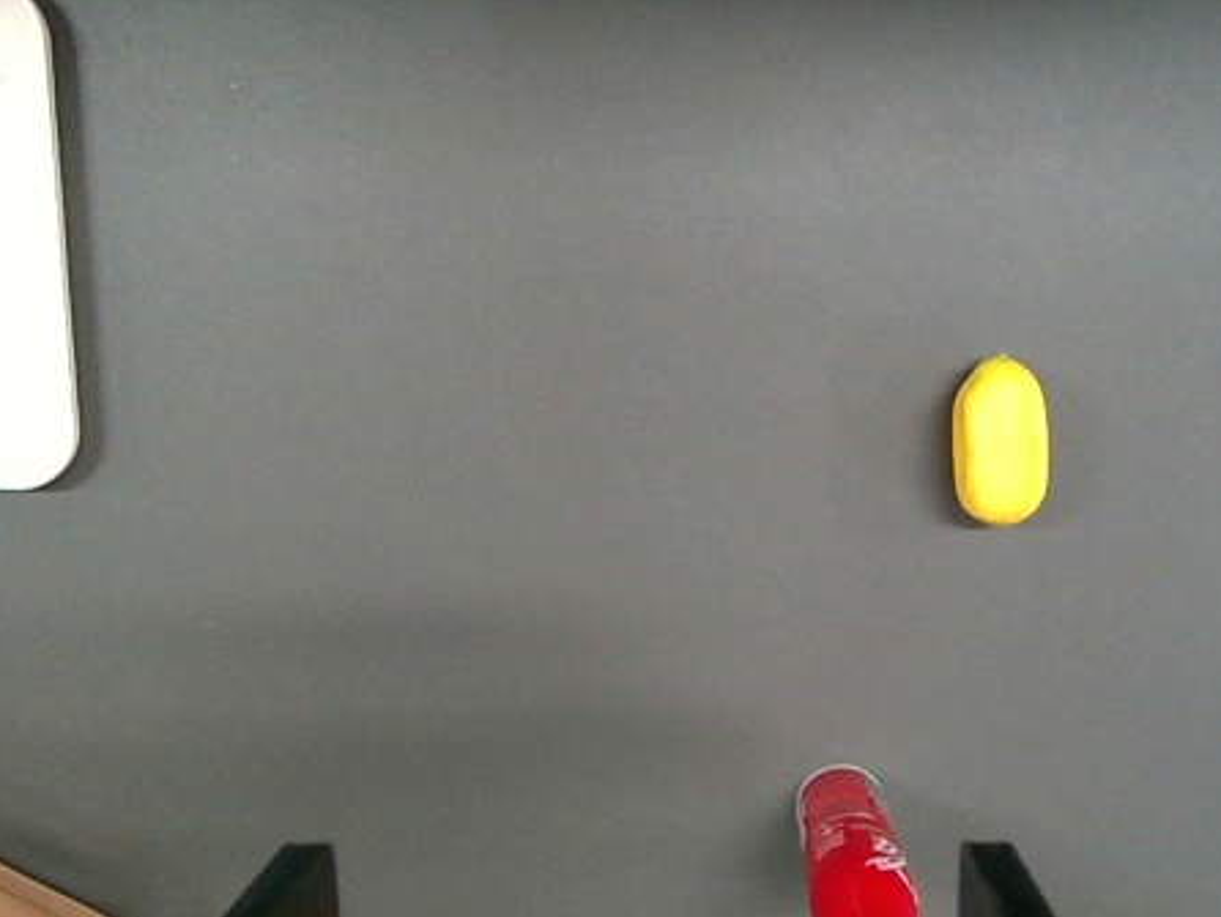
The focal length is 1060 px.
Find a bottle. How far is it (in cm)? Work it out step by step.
Pixel: (863, 899)
Endpoints: (811, 914), (912, 889)
Size in the image = √((912 - 811)² + (914 - 889)²) = 104 px
Real size ≈ 4.8 cm
Depth = focal length · real size / size in the image = 1060 · 4.8 / 104 = 48.9 cm
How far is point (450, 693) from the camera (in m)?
0.597
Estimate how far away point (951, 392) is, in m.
0.572
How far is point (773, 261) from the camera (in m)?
0.560
